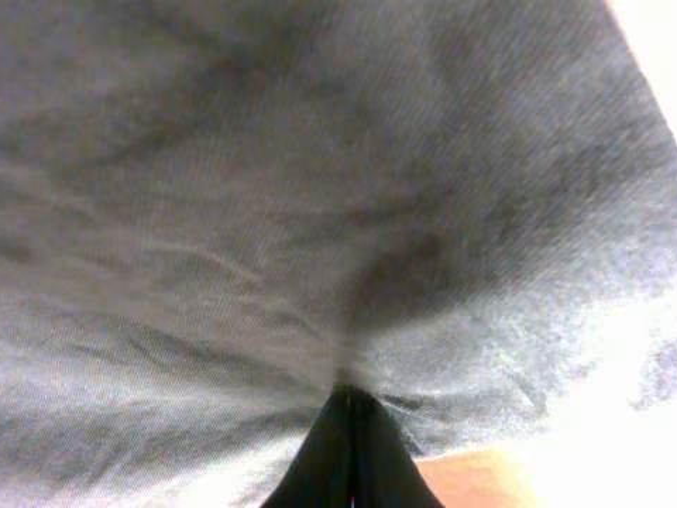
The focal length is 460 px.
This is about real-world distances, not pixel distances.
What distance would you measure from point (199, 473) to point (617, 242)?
4.33 inches

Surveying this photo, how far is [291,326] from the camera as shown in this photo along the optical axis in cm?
9.5

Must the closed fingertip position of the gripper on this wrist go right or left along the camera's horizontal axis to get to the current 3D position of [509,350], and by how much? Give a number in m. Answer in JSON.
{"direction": "right", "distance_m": 0.031}

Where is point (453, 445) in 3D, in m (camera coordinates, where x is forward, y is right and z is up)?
(0.106, 0.027, -0.045)

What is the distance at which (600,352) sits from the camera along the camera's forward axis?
89 mm

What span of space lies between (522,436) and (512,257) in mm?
47

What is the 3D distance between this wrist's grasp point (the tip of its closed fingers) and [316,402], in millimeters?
12

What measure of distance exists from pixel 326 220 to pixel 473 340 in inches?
1.48

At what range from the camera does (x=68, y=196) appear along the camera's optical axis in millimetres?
81

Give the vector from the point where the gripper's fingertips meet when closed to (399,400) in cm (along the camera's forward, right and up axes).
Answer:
(0.5, 1.1, 0.3)

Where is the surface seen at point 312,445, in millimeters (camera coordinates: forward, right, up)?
(71, -4, -29)

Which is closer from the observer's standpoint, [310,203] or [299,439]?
[310,203]

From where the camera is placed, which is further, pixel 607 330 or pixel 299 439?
pixel 299 439

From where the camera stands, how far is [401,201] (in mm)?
80

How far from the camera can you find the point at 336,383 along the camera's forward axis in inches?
3.97

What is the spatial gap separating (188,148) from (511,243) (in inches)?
2.27

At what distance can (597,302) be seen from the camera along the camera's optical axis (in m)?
0.083

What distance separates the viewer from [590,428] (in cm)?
9.9

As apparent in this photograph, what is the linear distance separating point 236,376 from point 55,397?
4.5 cm

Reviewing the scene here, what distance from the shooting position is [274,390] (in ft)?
0.342

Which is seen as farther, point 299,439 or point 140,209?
point 299,439

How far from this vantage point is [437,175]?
7.6 centimetres

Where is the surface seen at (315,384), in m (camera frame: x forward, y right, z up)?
(0.102, -0.005, -0.029)

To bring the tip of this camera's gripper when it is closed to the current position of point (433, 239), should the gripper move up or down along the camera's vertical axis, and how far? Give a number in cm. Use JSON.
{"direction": "up", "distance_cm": 3.7}
